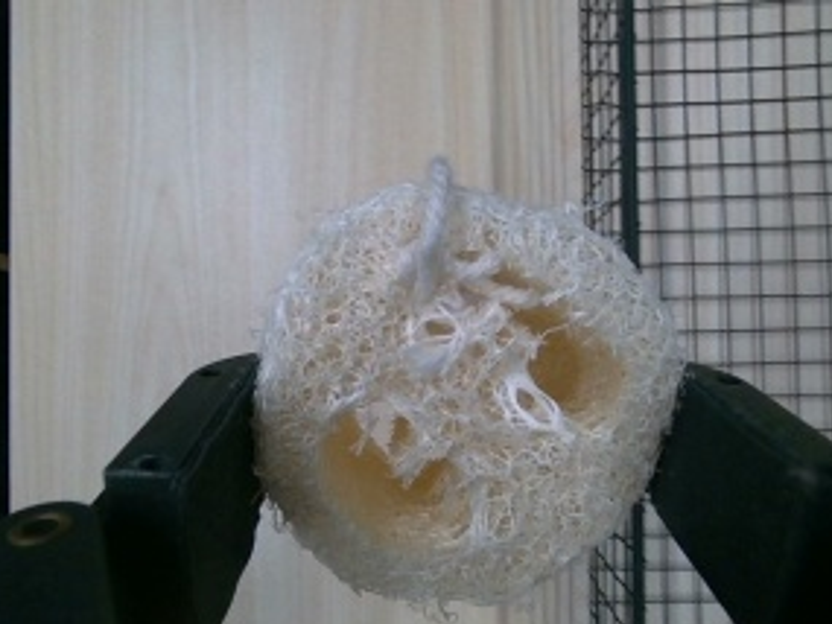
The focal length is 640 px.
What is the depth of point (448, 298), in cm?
7.0
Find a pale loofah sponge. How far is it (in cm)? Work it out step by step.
Pixel: (471, 365)
Opposite edges: (376, 590), (540, 210)
Apparent span = √((540 - 376)² + (590 - 210)²) = 414 px
Actual span ≈ 4.9 cm
Distance = focal length × actual span / apparent span = 640 × 4.9 / 414 = 7.6 cm
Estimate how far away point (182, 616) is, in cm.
6.9
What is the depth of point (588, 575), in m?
0.25
